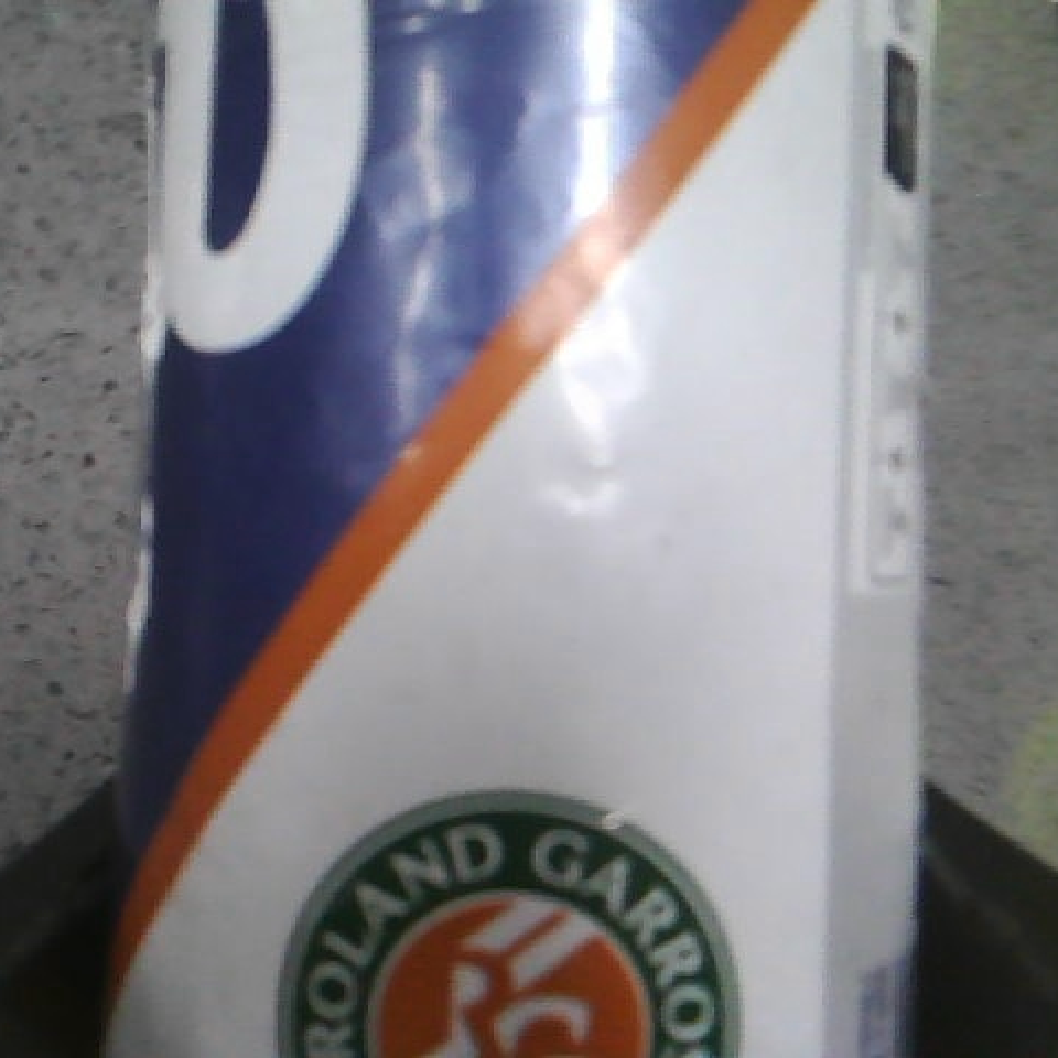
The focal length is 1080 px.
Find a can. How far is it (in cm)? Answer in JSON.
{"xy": [523, 721], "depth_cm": 6.2}
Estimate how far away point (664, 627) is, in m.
0.062
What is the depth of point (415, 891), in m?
0.062
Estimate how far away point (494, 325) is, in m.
0.062
